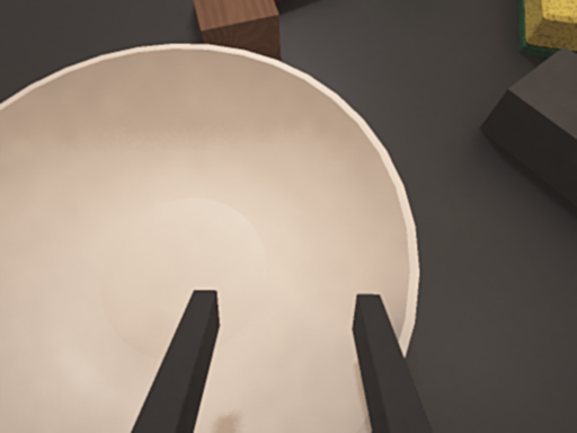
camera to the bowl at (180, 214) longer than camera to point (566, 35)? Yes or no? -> no
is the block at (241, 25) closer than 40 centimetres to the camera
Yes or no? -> yes
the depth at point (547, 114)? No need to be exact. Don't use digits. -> seventeen centimetres
